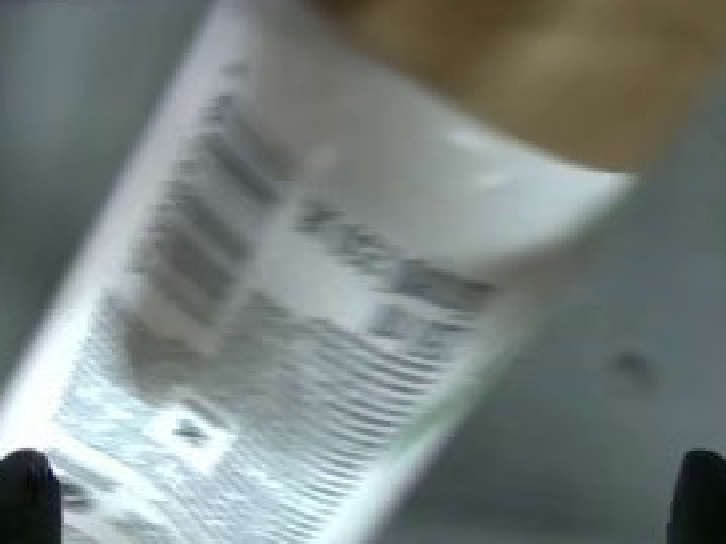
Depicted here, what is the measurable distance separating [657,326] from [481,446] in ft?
0.113

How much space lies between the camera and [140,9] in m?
0.131

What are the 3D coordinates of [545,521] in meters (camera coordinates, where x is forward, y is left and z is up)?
(0.144, -0.029, -0.040)

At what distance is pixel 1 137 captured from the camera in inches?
5.68

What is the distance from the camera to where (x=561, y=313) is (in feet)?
0.432

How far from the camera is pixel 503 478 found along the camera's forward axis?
0.472 ft

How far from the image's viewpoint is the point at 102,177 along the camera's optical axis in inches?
5.72

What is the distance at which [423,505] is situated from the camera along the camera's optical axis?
0.491 feet

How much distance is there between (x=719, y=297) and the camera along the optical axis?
0.125 meters

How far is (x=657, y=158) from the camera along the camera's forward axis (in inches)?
4.74

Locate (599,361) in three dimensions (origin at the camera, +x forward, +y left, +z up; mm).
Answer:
(133, -35, -13)

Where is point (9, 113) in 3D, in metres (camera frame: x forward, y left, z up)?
(0.142, 0.059, 0.027)

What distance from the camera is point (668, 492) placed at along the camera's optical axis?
0.137 meters
